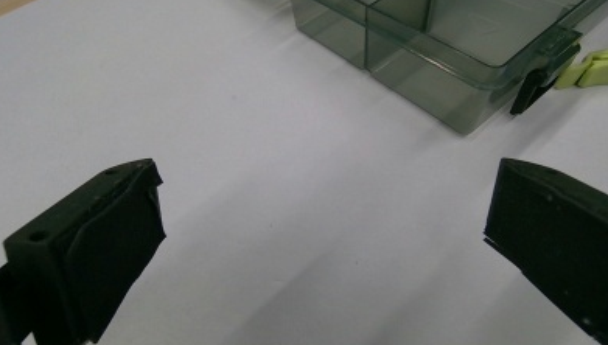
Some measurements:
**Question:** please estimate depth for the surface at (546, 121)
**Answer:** Maybe 6 inches.

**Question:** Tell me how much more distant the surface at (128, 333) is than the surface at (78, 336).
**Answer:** My estimate is 3 inches.

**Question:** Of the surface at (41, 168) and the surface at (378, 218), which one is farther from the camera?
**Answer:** The surface at (41, 168) sits farther back.

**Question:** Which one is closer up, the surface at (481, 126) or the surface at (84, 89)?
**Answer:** The closer one is the surface at (481, 126).

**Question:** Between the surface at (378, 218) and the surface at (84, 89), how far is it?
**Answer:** That's roughly 8 inches.

